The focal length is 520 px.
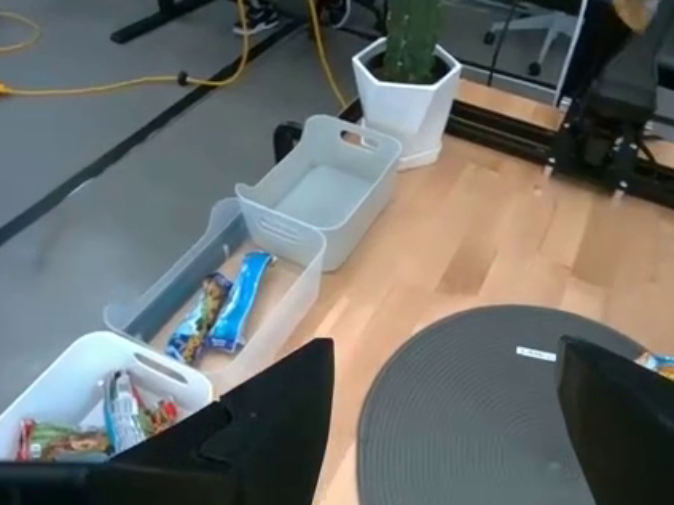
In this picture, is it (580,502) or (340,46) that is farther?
(340,46)

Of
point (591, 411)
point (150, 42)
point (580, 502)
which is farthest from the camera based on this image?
point (150, 42)

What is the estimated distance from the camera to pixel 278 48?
277.3 centimetres

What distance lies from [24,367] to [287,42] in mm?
2073

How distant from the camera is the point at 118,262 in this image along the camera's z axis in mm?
1732

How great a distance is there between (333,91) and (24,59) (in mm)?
1474

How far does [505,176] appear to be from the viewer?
2.488ft

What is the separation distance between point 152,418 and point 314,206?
32.7 centimetres

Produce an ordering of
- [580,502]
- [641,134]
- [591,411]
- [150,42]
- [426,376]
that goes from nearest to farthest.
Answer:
[591,411] → [580,502] → [426,376] → [641,134] → [150,42]

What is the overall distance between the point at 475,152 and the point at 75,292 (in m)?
1.353

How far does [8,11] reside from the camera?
9.586 ft

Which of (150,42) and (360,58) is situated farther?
(150,42)

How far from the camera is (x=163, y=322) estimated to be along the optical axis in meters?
0.558

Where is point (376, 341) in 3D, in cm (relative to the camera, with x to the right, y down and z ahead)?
(4.4, 9.7, 55.5)

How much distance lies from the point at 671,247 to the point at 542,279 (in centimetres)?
20.9

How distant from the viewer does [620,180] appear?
722 mm

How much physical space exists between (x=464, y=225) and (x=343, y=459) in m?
0.355

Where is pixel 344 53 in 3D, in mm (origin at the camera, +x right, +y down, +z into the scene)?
(48, -1052, 2765)

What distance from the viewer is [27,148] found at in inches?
83.91

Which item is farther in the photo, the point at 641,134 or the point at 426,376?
the point at 641,134

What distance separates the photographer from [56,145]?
7.066ft

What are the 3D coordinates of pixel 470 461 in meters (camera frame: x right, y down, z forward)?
(0.125, 0.194, 0.464)

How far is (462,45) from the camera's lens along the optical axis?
2975 mm
